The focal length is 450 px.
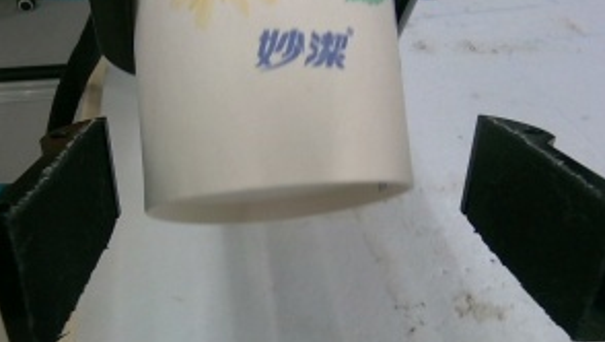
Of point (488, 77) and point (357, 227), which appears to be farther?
point (488, 77)

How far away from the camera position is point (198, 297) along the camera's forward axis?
0.201 meters

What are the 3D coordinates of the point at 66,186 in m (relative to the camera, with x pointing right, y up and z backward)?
(-0.043, -0.003, -0.078)

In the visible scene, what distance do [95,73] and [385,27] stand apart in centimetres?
28.0

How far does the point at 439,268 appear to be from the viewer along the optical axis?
0.221 meters

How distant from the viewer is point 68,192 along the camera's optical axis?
0.079 meters

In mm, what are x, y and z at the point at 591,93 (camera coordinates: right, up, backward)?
(196, 53, -325)

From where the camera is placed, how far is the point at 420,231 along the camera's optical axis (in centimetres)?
23.5

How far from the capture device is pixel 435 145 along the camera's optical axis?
0.281 metres

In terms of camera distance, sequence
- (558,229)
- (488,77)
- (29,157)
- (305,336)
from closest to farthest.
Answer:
(558,229) → (305,336) → (488,77) → (29,157)

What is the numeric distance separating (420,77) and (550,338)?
0.623 ft

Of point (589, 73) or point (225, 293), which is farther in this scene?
point (589, 73)

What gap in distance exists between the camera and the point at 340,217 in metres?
0.238

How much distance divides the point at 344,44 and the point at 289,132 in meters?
0.022

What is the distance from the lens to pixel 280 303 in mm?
202

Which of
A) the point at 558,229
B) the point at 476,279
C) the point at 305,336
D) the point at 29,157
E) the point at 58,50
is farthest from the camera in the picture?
the point at 58,50

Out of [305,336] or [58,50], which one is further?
[58,50]

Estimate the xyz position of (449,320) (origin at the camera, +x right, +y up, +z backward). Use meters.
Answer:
(0.063, -0.065, -0.203)

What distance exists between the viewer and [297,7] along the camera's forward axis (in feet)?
0.292

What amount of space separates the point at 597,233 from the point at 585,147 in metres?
0.247

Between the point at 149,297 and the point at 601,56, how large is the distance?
36.5 centimetres

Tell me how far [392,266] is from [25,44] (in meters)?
1.840

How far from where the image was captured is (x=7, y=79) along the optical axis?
1409 millimetres
